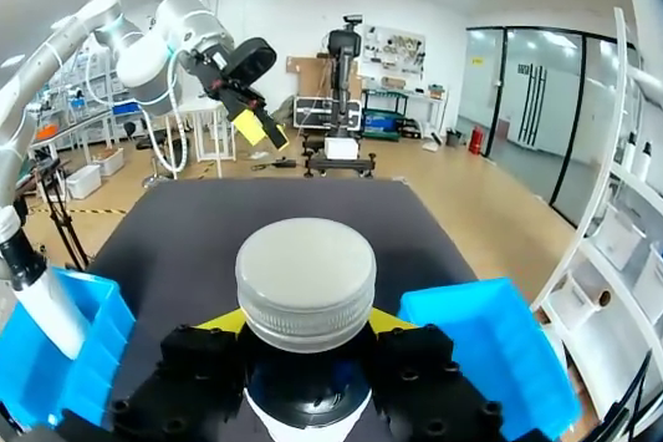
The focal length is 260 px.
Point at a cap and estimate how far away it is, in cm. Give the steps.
Location: (306, 278)
Endpoints: (238, 285), (375, 285)
Size in the image = 375 - 238 = 137 px
Physical size ≈ 4.1 cm
Depth = focal length × physical size / size in the image = 260 × 4.1 / 137 = 7.8 cm
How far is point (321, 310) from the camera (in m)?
0.066
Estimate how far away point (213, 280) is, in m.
0.358
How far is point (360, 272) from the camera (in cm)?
7.6
